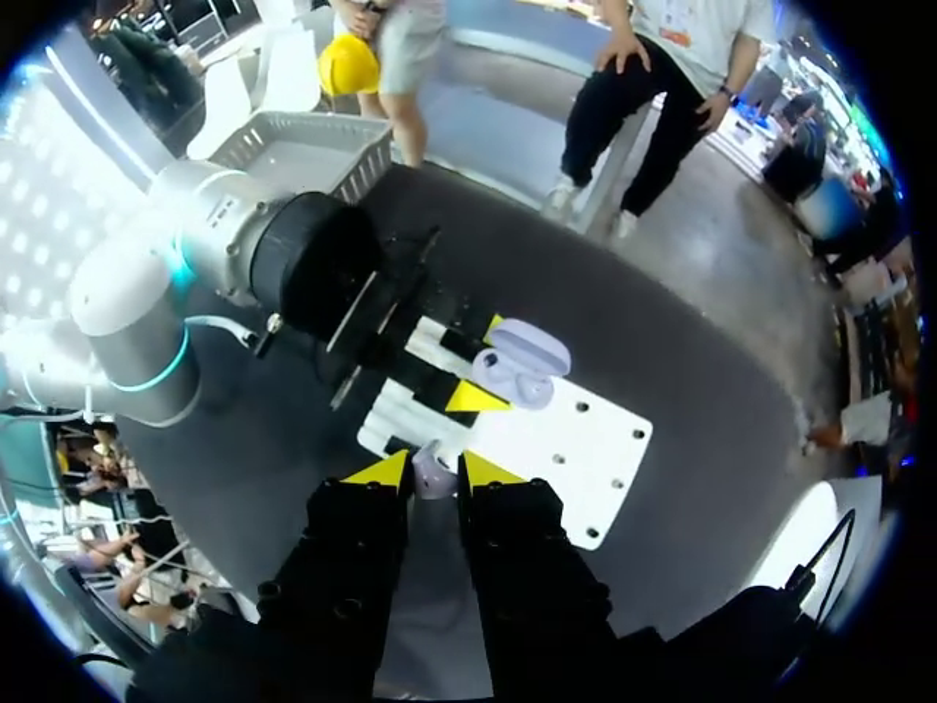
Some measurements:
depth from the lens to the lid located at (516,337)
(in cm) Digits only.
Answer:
16
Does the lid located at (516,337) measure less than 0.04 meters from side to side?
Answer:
yes
